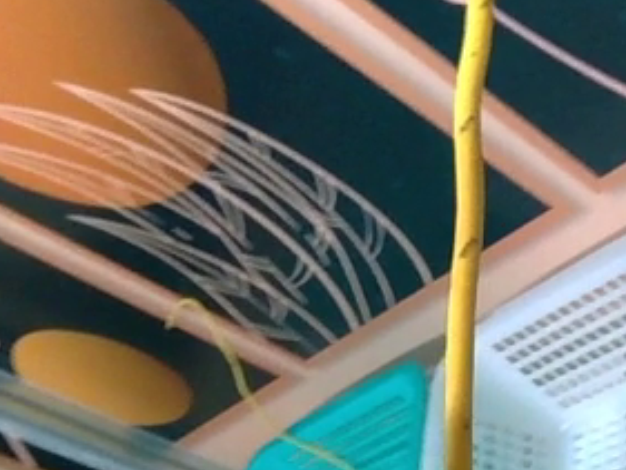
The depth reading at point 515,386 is 62.6 cm.
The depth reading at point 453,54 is 51.8 cm.
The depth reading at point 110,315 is 81.2 cm.
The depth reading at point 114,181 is 66.7 cm.
